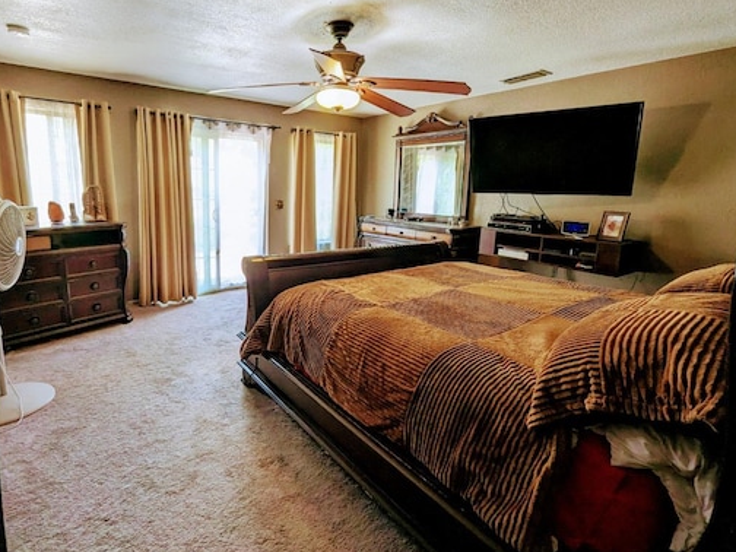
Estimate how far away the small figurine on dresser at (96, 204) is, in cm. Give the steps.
Edges: (92, 184), (96, 221)
Real size ≈ 35.7 cm
Size in the image = √((96 - 92)² + (221 - 184)²) = 37 px
Focal length ≈ 390 px
Distance from the camera = focal length × real size / size in the image = 390 × 35.7 / 37 = 376.3 cm
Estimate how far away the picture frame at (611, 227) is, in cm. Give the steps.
Edges: (599, 226), (627, 226)
Real size ≈ 24.4 cm
Size in the image = 627 - 599 = 28 px
Distance from the camera = focal length × real size / size in the image = 390 × 24.4 / 28 = 339.9 cm
